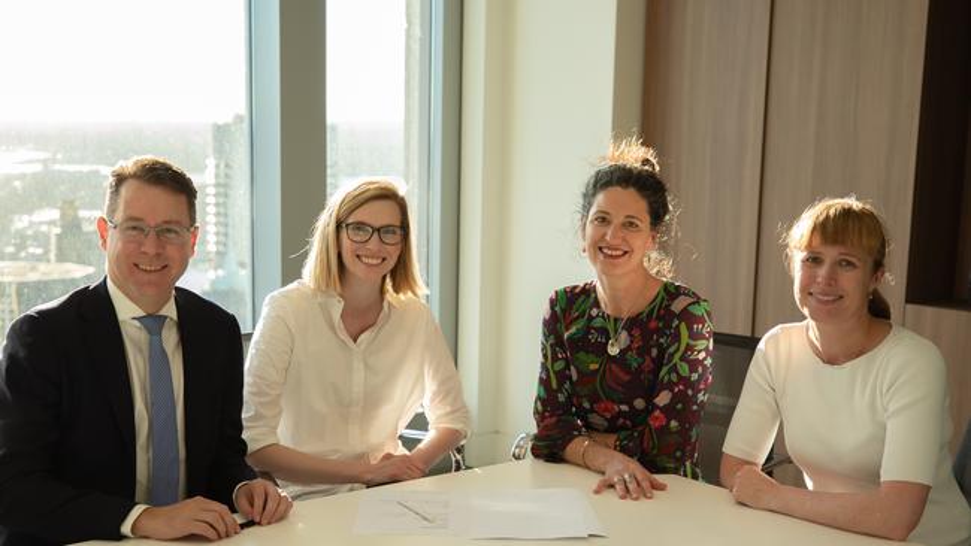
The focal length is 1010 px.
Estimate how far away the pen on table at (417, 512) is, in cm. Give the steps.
Edge pixels: (397, 500), (433, 523)
Physical size ≈ 8.0 cm
Size in pixels = sqrt((433 - 397)^2 + (523 - 500)^2) = 43 px
Depth = focal length * physical size / size in pixels = 1010 * 8.0 / 43 = 187.9 cm
